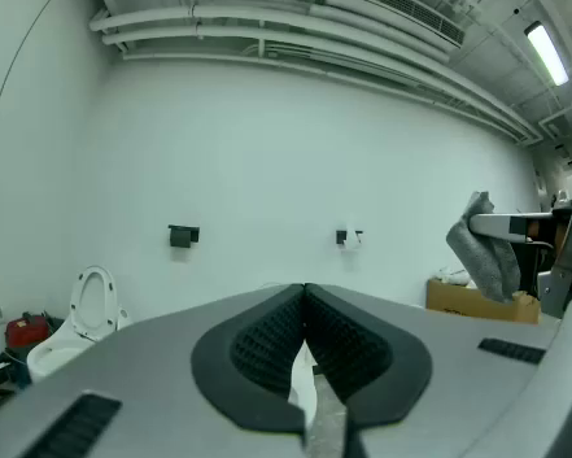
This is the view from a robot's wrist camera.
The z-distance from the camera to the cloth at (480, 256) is 0.18 meters.
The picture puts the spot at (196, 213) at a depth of 1.44 meters.
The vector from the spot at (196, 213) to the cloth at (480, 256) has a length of 1.56 meters.
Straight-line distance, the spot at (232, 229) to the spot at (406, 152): 1.84 meters.
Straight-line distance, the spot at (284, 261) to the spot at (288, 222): 0.30 meters.
